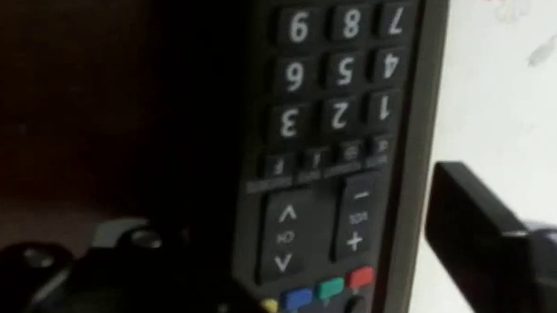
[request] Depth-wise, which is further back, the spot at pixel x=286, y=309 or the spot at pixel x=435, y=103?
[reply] the spot at pixel x=435, y=103
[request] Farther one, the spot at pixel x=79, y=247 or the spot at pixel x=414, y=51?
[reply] the spot at pixel x=414, y=51
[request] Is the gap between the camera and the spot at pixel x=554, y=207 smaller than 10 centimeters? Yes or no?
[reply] no
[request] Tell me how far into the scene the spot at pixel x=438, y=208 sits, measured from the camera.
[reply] ~16.8 centimeters
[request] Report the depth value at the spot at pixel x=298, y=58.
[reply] ~14.2 centimeters
